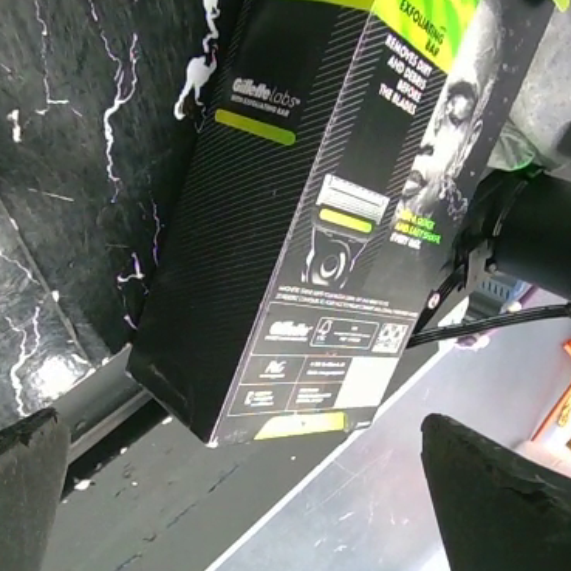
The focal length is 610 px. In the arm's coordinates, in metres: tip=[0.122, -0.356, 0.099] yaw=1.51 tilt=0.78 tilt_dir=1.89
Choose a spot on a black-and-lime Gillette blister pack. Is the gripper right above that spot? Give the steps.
Black-and-lime Gillette blister pack: pixel (369, 87)
Going straight down, the gripper lands at: (74, 293)
Offset right in the image: about 0.074 m
Offset up in the image: about 0.065 m
Image right, in the arm's axes = (cos(yaw), sin(yaw)) = (cos(1.51), sin(1.51)) = (0.061, 0.998)
Image up, in the arm's axes = (-sin(yaw), cos(yaw)) = (-0.998, 0.061)
Move = offset right * image right + offset up * image up = 0.074 * (0.061, 0.998) + 0.065 * (-0.998, 0.061) = (-0.060, 0.078) m
Target = tip + move = (0.122, -0.356) + (-0.060, 0.078) = (0.062, -0.278) m
Distance to move = sqrt((-0.060)^2 + 0.078^2) = 0.098 m
Lined up (within 0.02 m)? 0.098 >= 0.02, so no
